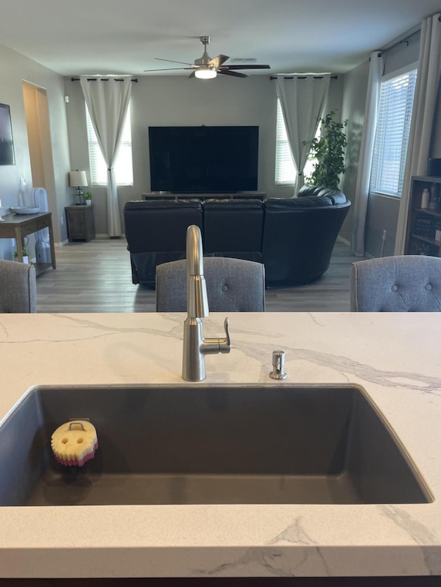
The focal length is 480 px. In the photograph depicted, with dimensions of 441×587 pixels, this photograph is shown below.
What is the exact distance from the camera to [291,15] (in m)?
4.37

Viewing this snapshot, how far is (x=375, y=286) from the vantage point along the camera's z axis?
173cm

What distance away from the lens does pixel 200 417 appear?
1062mm

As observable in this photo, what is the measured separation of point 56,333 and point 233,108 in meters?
7.18

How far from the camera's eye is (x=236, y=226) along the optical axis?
451 centimetres

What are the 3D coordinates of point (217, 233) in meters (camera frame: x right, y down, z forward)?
(-0.03, -0.56, 4.54)

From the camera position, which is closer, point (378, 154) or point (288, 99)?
point (378, 154)

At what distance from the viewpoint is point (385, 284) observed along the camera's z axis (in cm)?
174

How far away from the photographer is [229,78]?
25.2 feet

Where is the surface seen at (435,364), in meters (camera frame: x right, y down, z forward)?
(0.51, 0.17, 1.14)

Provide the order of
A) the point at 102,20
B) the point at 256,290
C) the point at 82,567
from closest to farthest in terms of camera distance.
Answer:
the point at 82,567, the point at 256,290, the point at 102,20

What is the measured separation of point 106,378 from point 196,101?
7440mm

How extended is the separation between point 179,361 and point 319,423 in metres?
0.36

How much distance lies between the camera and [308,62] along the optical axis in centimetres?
666

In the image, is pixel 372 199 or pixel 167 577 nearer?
pixel 167 577

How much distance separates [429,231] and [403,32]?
2229 millimetres

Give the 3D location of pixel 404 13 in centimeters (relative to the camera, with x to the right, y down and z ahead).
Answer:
(162, -248, 431)

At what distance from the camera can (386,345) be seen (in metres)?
1.27

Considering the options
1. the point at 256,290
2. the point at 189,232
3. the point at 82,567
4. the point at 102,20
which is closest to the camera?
the point at 82,567

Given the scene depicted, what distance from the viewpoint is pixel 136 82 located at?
24.9 ft

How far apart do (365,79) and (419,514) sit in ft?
22.4

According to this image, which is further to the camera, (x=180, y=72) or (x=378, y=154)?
(x=180, y=72)

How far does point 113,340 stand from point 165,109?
719cm
